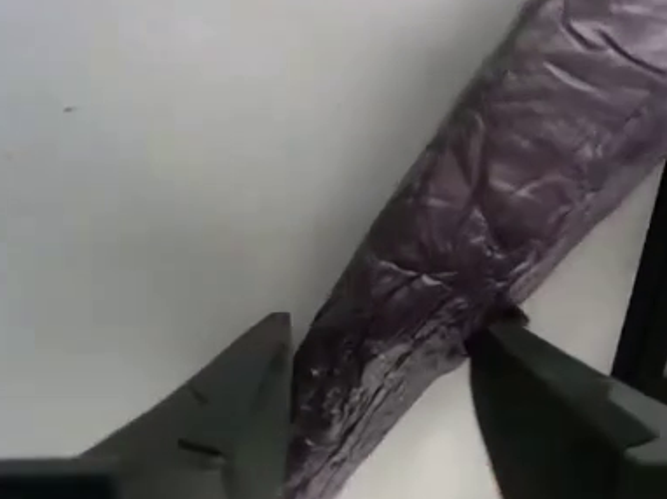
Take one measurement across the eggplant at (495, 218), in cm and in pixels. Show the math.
Physical span ≈ 2.8 cm
Edge pixels: (419, 157), (555, 266)
Span in the image = √((555 − 419)² + (266 − 157)²) = 174 px
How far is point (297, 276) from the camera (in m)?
0.107
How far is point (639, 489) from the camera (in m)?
0.057
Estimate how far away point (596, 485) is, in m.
0.064
